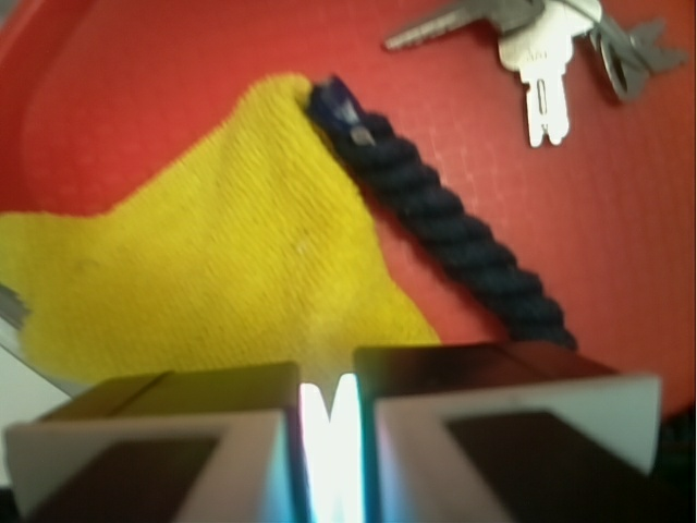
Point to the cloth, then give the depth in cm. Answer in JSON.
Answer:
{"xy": [208, 272], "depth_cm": 10.4}

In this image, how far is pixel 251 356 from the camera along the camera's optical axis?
0.10 meters

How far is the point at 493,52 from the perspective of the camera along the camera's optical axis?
0.360ft

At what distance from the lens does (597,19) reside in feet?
0.34

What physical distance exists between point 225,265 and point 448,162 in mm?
74

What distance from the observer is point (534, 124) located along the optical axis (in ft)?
0.36

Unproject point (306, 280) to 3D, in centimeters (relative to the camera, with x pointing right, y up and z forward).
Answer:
(-0.7, -0.4, 10.2)

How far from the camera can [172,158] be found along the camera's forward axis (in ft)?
0.36

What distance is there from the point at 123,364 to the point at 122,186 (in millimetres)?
54

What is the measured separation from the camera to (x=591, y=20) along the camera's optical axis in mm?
105

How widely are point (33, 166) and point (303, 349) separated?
0.10 meters

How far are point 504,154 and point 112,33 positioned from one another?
5.15 inches

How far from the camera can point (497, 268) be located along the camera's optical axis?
0.334 ft

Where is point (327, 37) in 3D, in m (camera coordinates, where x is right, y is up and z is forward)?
(-0.001, 0.071, 0.109)

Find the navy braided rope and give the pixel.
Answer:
[456, 234]

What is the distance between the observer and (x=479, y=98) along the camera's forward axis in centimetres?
11.0
